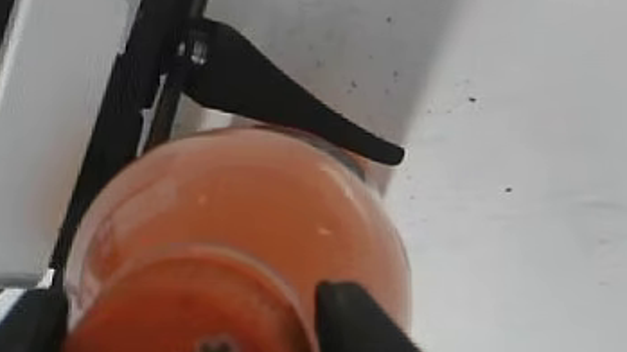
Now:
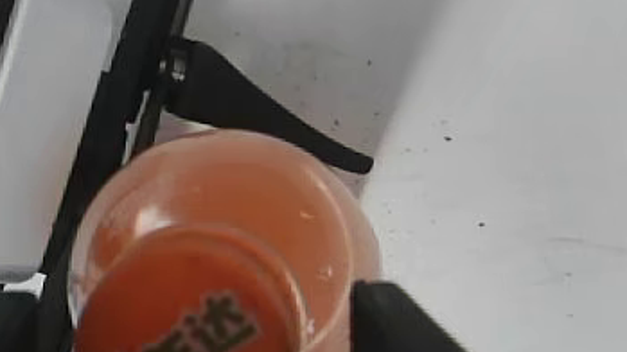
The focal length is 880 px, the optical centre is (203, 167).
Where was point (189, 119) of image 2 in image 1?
[208, 106]
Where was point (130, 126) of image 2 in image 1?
[146, 112]
